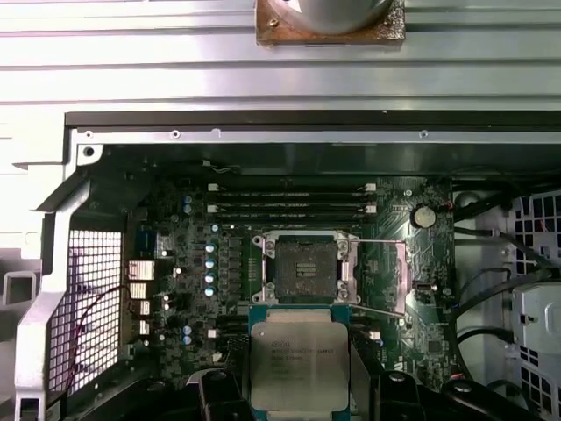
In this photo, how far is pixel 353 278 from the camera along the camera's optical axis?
0.327m

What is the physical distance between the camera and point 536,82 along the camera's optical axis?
0.354 meters

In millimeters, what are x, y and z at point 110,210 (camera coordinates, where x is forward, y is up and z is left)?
(258, 3, 125)

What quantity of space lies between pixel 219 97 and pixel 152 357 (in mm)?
267

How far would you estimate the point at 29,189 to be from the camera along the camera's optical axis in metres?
0.196

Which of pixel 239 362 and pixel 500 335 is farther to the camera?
pixel 500 335

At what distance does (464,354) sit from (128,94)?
1.418 feet

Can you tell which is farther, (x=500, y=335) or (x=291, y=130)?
(x=500, y=335)

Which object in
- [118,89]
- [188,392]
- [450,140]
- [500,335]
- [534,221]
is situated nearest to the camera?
[188,392]

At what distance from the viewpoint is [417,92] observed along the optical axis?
0.359 meters

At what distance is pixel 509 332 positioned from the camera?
1.102 ft

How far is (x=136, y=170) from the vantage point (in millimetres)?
267

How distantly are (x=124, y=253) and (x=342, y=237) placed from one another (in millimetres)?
199

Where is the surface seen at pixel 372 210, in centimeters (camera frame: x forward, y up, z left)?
(32.1, 0.3, -8.6)

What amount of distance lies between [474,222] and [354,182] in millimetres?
132

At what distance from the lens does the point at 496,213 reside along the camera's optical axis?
0.353 m

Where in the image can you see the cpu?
(298, 363)

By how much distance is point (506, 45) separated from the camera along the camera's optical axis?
359mm

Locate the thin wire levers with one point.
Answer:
(376,240)
